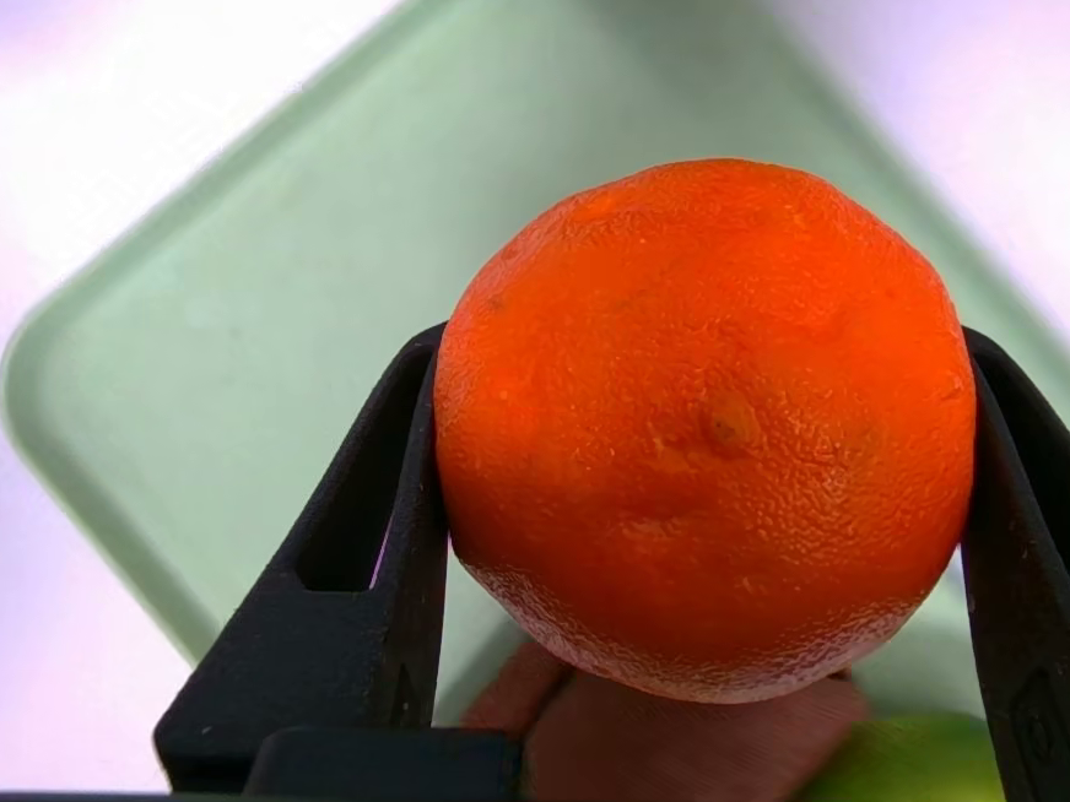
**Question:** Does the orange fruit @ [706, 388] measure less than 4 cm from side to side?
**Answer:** nope

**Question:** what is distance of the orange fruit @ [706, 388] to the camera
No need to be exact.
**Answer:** 0.08 m

